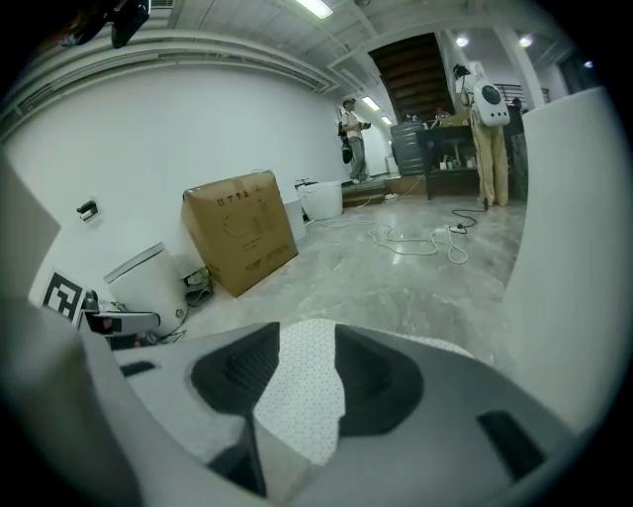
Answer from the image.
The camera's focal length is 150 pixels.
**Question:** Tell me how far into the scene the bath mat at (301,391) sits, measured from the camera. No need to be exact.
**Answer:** 30 cm

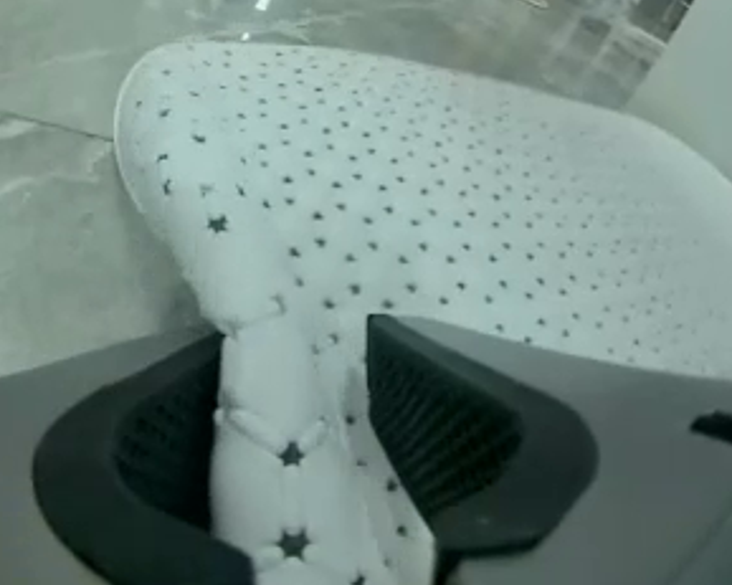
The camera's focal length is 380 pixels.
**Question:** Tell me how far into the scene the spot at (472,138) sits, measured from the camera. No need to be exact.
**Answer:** 23 cm

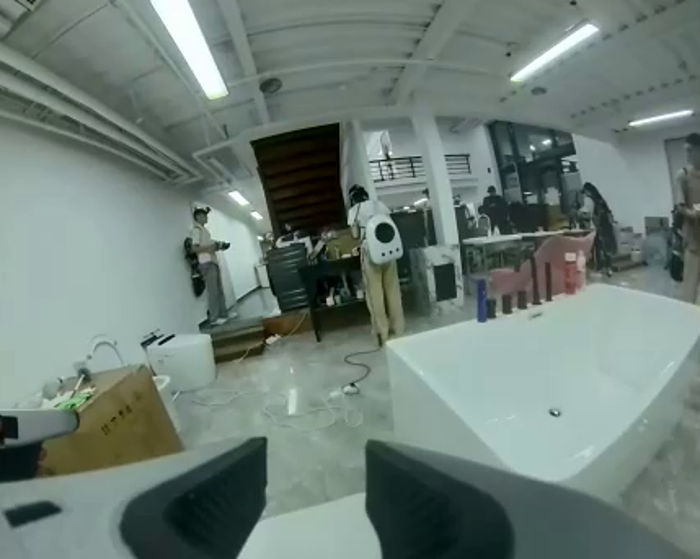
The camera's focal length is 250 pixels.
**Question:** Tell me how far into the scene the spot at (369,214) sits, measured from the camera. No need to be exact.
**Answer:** 226 cm

